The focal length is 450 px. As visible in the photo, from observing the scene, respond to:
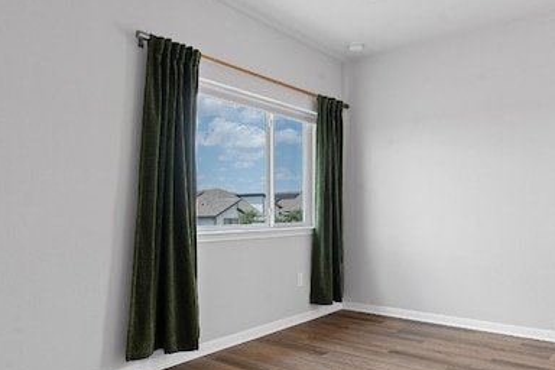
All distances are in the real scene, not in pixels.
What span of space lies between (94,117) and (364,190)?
2647 mm

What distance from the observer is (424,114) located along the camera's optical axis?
4122mm

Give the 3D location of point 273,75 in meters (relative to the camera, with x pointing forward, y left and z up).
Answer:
(3.92, 0.01, 0.90)

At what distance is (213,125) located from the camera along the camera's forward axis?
11.5ft

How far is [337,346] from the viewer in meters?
3.30

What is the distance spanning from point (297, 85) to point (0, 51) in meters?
2.33

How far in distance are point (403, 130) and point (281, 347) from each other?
91.4 inches

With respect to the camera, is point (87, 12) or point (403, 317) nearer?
point (87, 12)

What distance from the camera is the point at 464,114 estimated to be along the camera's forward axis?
152 inches

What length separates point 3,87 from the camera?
2401 mm

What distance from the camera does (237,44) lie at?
3617 mm

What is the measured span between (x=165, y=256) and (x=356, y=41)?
8.64 feet

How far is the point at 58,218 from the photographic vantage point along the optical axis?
2537mm

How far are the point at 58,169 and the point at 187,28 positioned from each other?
1.34 meters

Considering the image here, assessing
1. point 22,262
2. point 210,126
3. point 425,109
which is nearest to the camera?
point 22,262

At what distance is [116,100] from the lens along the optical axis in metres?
2.83

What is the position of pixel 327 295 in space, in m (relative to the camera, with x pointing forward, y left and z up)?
(4.15, -0.49, -1.06)

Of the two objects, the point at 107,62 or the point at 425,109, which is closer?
the point at 107,62

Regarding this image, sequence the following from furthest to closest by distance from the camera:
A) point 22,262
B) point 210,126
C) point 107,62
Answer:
point 210,126
point 107,62
point 22,262

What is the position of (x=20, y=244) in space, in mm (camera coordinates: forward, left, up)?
(2388, 1297, -318)

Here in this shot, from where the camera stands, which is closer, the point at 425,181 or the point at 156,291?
the point at 156,291

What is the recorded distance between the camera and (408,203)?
164 inches

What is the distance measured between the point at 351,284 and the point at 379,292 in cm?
33
